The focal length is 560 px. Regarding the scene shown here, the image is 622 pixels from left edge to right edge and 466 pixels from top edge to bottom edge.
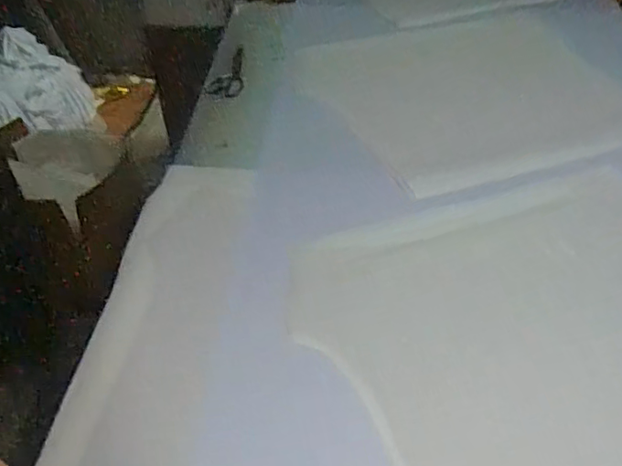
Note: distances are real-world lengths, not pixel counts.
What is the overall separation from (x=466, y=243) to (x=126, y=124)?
1957 millimetres

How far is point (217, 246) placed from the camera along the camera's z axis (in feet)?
3.279

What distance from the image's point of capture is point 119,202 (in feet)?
4.852

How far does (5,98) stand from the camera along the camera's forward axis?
2.265 meters

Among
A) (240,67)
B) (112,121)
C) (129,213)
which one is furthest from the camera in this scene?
(112,121)

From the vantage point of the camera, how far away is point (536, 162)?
1.019 m

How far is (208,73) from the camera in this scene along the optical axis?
1.192 meters

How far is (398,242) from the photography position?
842 millimetres

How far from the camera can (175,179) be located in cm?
96.4

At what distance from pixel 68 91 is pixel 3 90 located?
0.253m

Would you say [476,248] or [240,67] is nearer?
[476,248]

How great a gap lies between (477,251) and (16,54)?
217.8cm

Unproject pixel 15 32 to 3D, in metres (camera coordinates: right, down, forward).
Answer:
(-1.221, -0.829, 2.301)

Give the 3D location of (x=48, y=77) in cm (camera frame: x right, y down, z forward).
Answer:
(-107.7, -64.1, 229.1)

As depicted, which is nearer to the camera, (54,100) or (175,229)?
(175,229)

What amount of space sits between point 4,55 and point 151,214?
177.0cm

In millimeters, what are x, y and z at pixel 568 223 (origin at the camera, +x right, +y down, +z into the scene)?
(394, -15, 853)

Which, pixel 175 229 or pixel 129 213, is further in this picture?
pixel 129 213

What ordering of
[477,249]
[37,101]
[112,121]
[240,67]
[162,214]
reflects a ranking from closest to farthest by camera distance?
[477,249] → [162,214] → [240,67] → [37,101] → [112,121]

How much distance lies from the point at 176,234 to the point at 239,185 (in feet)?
0.457

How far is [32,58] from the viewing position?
7.553ft

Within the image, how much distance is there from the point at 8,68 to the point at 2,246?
177.2 centimetres

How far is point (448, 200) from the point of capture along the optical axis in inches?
36.32
